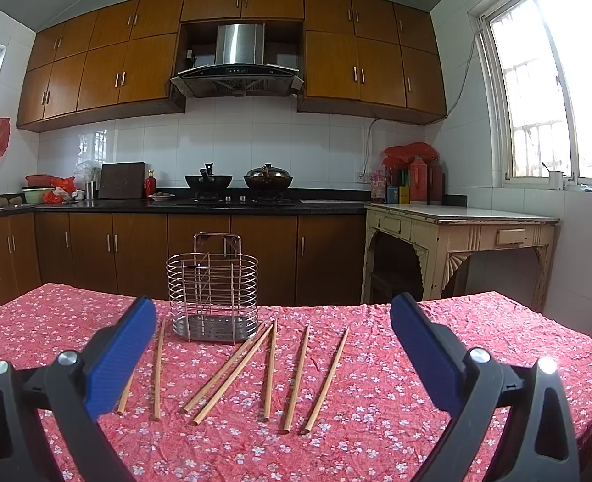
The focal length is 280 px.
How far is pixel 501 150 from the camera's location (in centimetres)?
134.7

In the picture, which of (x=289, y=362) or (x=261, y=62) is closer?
(x=289, y=362)

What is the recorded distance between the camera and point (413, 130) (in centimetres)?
214.4

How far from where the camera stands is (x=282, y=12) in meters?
1.509

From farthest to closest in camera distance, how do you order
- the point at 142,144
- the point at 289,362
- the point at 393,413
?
the point at 142,144 > the point at 289,362 > the point at 393,413

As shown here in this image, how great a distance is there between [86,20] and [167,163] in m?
1.564

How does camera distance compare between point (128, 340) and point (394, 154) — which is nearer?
point (128, 340)

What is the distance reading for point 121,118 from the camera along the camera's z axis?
1.849 m

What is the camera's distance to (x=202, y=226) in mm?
1528

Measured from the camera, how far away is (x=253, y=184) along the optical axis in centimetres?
174.4

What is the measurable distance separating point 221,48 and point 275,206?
3.924 ft

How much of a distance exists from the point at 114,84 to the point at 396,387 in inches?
87.65

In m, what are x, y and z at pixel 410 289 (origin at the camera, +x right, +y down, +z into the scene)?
(0.543, 0.234, 1.243)

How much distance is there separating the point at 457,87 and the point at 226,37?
67.05 inches

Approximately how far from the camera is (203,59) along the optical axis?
1842mm

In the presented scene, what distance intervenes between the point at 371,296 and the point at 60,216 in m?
2.043

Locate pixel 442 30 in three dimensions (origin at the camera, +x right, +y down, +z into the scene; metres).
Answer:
(1.212, -1.620, 1.543)

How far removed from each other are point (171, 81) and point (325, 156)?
1.259 m

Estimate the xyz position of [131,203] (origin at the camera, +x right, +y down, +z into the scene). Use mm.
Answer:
(-1086, -232, 1626)

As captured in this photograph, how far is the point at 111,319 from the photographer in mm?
439

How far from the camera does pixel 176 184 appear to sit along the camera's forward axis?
199.7 cm

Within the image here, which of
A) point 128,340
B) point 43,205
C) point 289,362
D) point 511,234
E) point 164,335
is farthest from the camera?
point 43,205

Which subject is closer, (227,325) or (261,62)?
(227,325)
